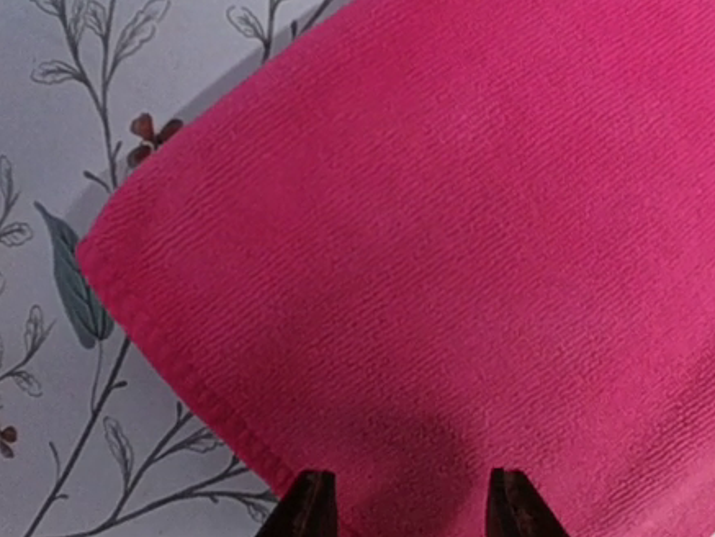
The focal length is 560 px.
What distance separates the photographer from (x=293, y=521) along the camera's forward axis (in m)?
0.08

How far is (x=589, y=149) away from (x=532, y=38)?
0.03 metres

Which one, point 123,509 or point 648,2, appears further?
point 123,509

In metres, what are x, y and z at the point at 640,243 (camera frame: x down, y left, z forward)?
(-0.004, -0.055, 0.099)

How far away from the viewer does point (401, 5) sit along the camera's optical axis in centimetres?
10.0

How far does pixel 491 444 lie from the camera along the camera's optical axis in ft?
0.34

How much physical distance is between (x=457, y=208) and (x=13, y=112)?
0.11m

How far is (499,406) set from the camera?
0.343ft

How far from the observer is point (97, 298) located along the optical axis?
117 millimetres

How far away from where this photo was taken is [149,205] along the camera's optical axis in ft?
0.35

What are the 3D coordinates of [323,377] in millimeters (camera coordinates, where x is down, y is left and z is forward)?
(21, 7, 107)

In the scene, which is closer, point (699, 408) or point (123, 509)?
point (699, 408)

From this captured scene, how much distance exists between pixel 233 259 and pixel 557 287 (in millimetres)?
62

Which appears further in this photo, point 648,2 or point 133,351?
point 133,351

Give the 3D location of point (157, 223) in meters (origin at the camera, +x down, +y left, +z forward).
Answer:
(-0.008, 0.040, 0.107)

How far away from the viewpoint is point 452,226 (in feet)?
0.34

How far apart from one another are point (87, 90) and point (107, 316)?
5.1 cm

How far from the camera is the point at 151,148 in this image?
113 mm

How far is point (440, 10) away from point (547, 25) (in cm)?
2.2

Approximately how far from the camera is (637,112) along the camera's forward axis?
98 mm

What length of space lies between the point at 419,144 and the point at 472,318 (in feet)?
0.11
